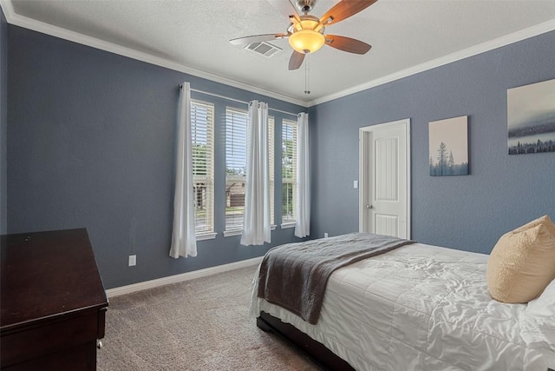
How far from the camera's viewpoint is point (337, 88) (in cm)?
428

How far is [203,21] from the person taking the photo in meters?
2.53

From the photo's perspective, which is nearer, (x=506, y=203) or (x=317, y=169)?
(x=506, y=203)

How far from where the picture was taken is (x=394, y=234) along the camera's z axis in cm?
387

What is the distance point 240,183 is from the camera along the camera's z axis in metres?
4.10

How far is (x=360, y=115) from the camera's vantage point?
13.8 ft

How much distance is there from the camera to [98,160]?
9.62 ft

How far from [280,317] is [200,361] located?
24.8 inches

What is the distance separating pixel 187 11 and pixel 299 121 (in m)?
2.66

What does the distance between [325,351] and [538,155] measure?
2.74 m

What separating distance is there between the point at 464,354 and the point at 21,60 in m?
3.92

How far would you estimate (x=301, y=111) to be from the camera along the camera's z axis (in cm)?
494

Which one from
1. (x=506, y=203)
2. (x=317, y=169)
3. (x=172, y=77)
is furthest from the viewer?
(x=317, y=169)

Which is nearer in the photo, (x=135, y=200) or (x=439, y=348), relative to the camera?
(x=439, y=348)

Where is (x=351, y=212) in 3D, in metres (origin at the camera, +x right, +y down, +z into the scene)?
(1.18, 0.43, 4.33)

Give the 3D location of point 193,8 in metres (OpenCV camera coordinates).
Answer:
(-0.72, -1.52, 2.35)

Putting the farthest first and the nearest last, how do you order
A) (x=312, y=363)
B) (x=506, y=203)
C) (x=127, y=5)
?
1. (x=506, y=203)
2. (x=127, y=5)
3. (x=312, y=363)

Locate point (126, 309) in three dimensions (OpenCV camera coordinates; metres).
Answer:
(-1.49, 1.22, 2.68)

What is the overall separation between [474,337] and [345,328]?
2.19ft

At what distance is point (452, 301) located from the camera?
136 cm

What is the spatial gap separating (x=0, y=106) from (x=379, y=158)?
4267 mm

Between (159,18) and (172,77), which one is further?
(172,77)

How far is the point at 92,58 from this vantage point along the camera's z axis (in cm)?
288
